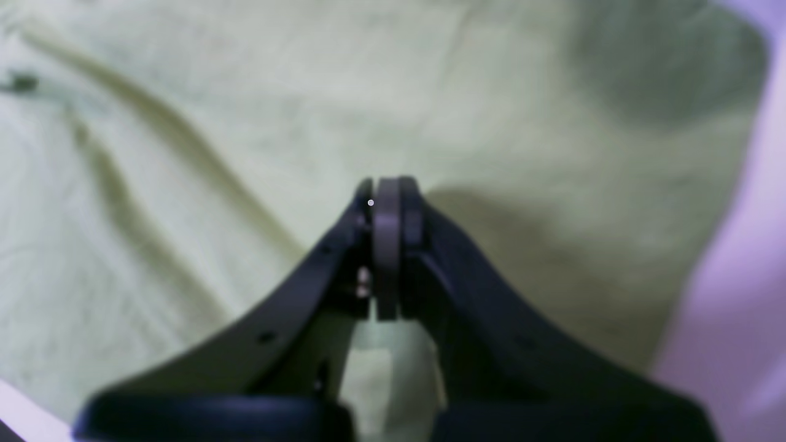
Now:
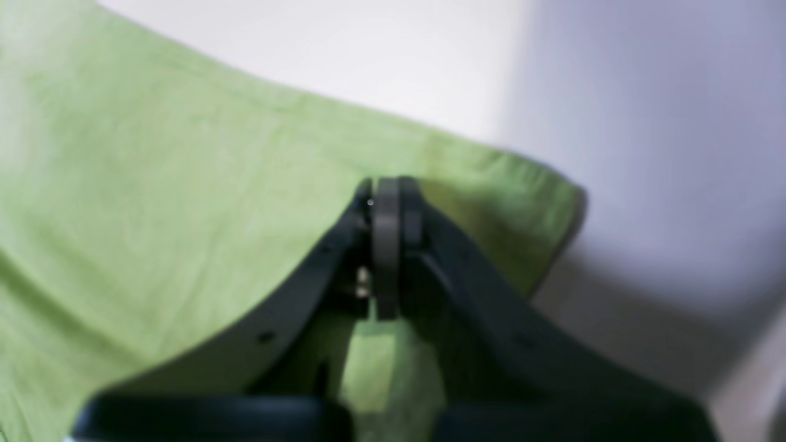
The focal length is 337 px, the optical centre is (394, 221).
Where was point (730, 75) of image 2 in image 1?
out of view
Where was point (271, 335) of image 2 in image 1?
on the gripper
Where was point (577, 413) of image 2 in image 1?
on the gripper
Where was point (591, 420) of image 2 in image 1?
on the gripper
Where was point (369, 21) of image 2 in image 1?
out of view
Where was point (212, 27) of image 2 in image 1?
out of view
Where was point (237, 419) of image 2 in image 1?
on the gripper
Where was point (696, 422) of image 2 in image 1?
on the gripper
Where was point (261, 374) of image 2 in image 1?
on the gripper
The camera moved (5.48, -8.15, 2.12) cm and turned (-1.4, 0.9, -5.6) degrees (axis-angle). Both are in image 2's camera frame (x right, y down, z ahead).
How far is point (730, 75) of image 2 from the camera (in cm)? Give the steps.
Match in image 1: out of view, so can't triangulate
Estimated depth: about 9.7 cm
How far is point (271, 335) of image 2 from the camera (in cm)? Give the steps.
Match in image 1: it moves with the camera, so can't triangulate
Estimated depth: about 5.8 cm
